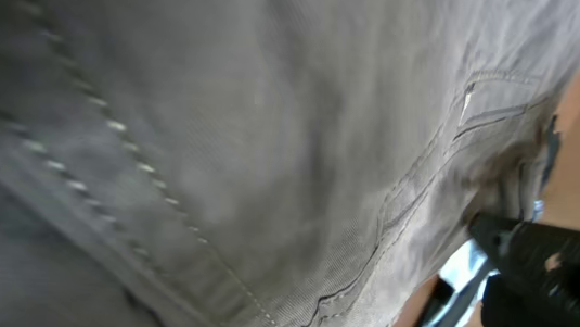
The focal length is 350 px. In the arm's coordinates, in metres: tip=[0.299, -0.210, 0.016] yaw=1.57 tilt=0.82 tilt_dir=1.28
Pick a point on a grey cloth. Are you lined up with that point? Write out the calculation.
Grey cloth: pixel (257, 124)
Spot straight below the gripper: (254, 226)
Gap right in the image ≈ 0.006 m
Gap up in the image ≈ 0.035 m
Image right, in the arm's axes = (cos(yaw), sin(yaw)) = (cos(1.57), sin(1.57)) = (0.001, 1.000)
Image up, in the arm's axes = (-sin(yaw), cos(yaw)) = (-1.000, 0.001)
Move = gap right * image right + gap up * image up = 0.006 * (0.001, 1.000) + 0.035 * (-1.000, 0.001) = (-0.035, 0.006) m
Target = tip + move = (0.299, -0.210) + (-0.035, 0.006) = (0.264, -0.204) m
Length of the move = sqrt((-0.035)^2 + 0.006^2) = 0.036 m
Lined up (within 0.02 m)? 0.036 >= 0.02, so no
